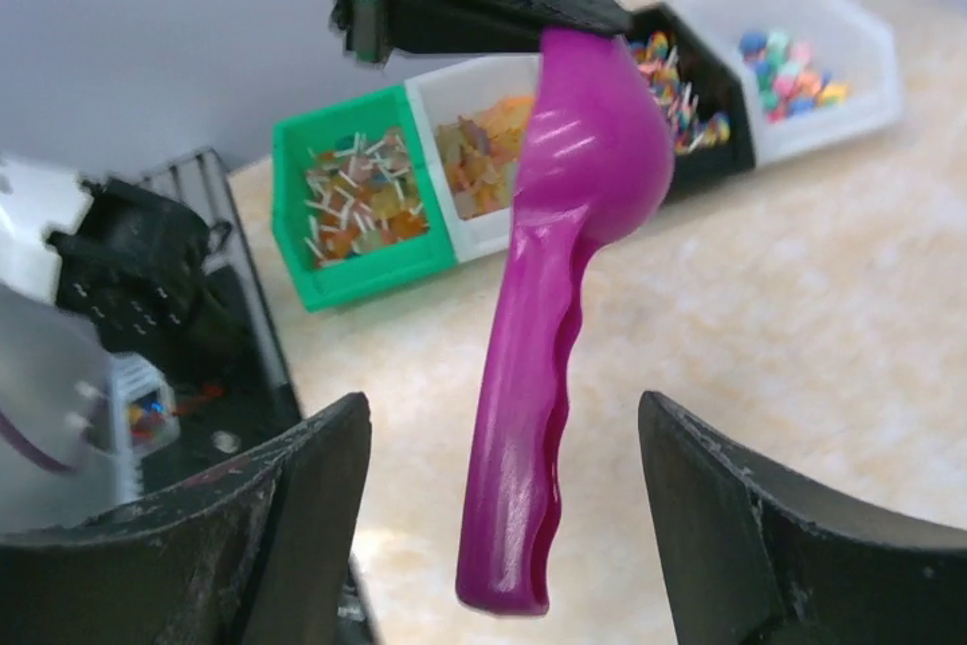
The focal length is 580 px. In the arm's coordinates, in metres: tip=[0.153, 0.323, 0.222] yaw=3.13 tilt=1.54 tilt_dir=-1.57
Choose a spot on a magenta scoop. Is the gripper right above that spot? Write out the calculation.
Magenta scoop: pixel (596, 160)
Going straight down, the gripper lands at: (507, 414)
Gap right in the image ≈ 0.031 m
Gap up in the image ≈ 0.070 m
Image right, in the arm's axes = (cos(yaw), sin(yaw)) = (cos(3.13), sin(3.13)) = (-1.000, 0.012)
Image up, in the arm's axes = (-sin(yaw), cos(yaw)) = (-0.012, -1.000)
Move = gap right · image right + gap up · image up = 0.031 · (-1.000, 0.012) + 0.070 · (-0.012, -1.000) = (-0.032, -0.070) m
Goal = tip + move = (0.153, 0.323) + (-0.032, -0.070) = (0.121, 0.253) m
Length of the move = √((-0.032)² + (-0.070)²) = 0.077 m
Lined up (within 0.02 m)? 0.077 ≥ 0.02, so no
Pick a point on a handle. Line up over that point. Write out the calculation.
Handle: pixel (509, 527)
Going straight down, the gripper lands at: (507, 414)
Gap right in the image ≈ 0.000 m
Gap up in the image ≈ -0.028 m
Image right, in the arm's axes = (cos(yaw), sin(yaw)) = (cos(3.13), sin(3.13)) = (-1.000, 0.012)
Image up, in the arm's axes = (-sin(yaw), cos(yaw)) = (-0.012, -1.000)
Move = gap right · image right + gap up · image up = 0.000 · (-1.000, 0.012) + (-0.028) · (-0.012, -1.000) = (0.000, 0.028) m
Goal = tip + move = (0.153, 0.323) + (0.000, 0.028) = (0.153, 0.351) m
Length of the move = √(0.000² + 0.028²) = 0.028 m
Lined up to begin with (within 0.02 m)? 0.028 ≥ 0.02, so no
